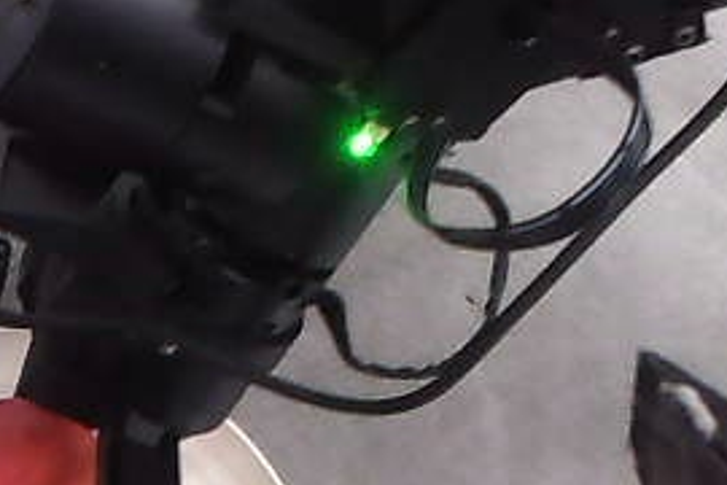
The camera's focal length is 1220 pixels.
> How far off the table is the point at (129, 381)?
14.2 cm
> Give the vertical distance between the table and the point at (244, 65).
24.1 cm
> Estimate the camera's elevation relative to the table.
40.1 cm
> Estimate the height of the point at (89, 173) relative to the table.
20.5 cm
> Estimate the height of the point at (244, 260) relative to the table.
19.2 cm
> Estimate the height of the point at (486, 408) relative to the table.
0.0 cm
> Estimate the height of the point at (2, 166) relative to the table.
20.7 cm
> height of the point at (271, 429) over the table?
0.0 cm
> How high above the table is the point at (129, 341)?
15.7 cm
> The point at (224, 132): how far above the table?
22.8 cm
